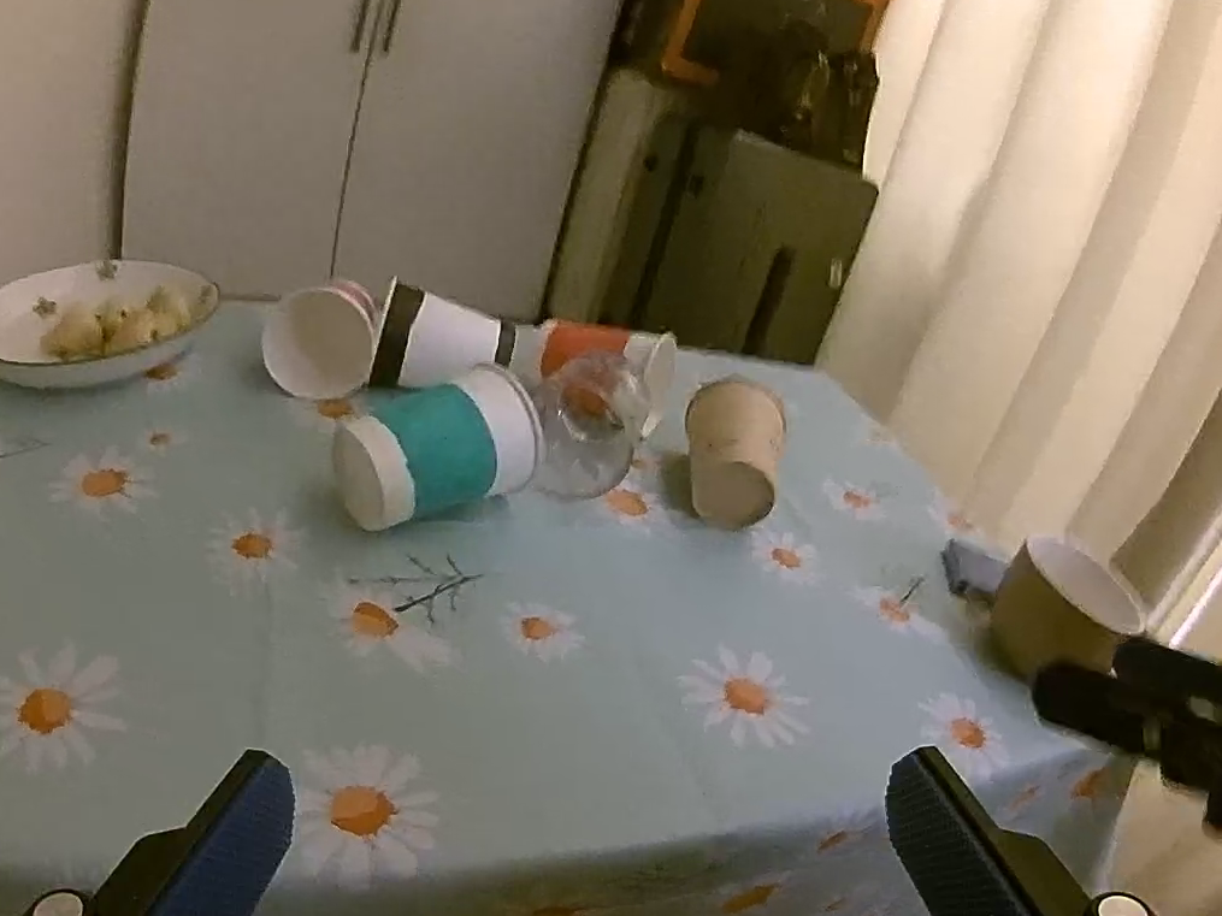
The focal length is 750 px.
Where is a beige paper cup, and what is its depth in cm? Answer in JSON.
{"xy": [735, 421], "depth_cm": 45.9}
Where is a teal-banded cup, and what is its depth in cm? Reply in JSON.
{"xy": [434, 449], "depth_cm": 35.1}
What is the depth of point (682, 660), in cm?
35.3
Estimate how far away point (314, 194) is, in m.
1.40
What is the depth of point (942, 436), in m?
1.16
